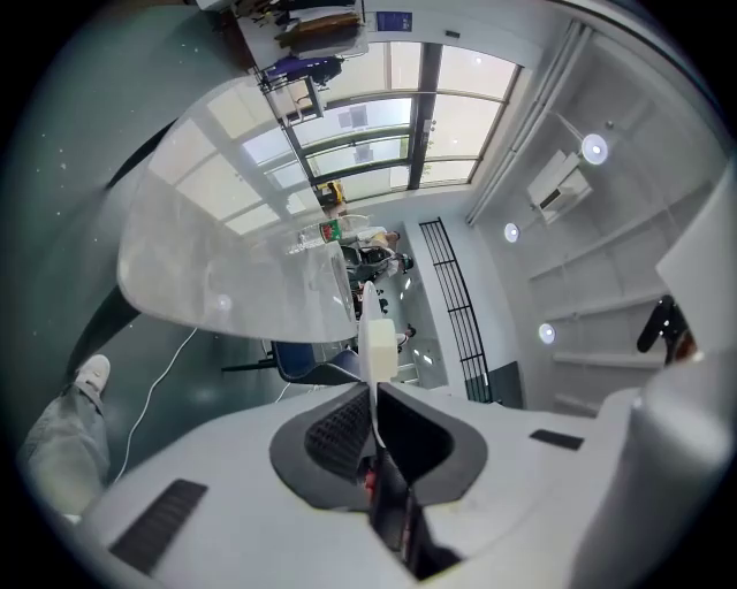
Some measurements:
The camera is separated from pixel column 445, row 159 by 3.42 meters.
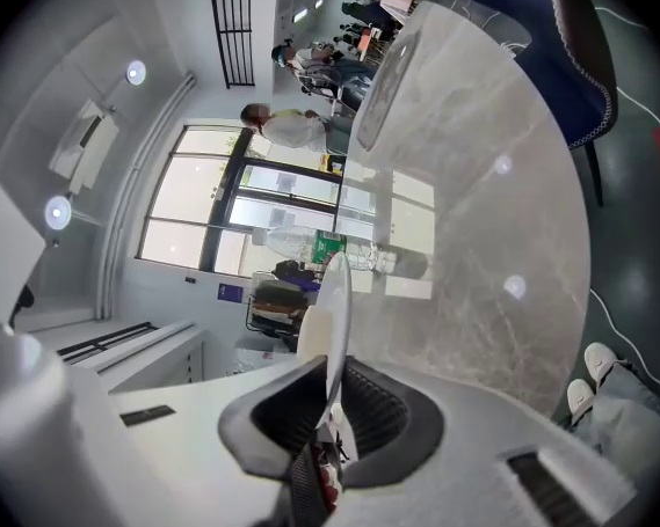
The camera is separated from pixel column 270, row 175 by 3.56 meters.
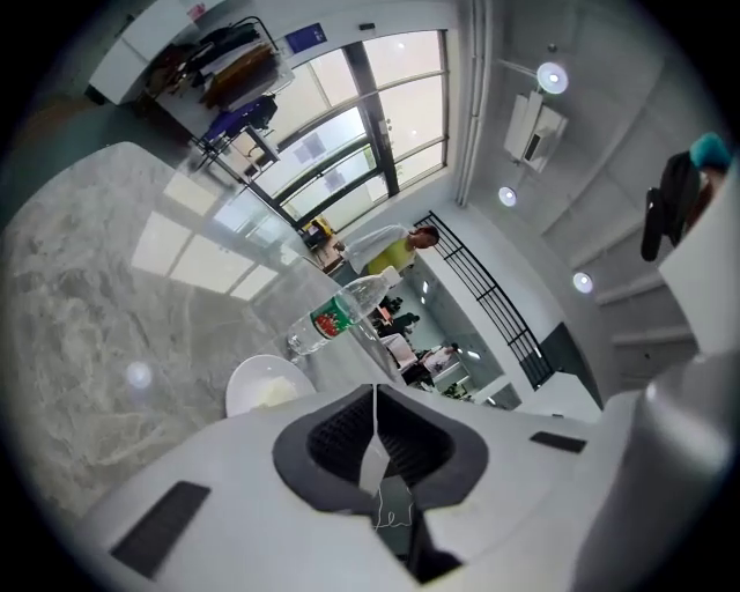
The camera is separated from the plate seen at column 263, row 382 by 0.20 meters.
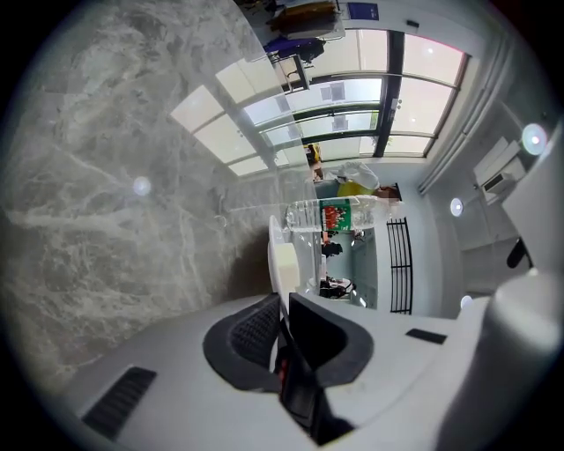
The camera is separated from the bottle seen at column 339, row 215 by 0.23 meters.
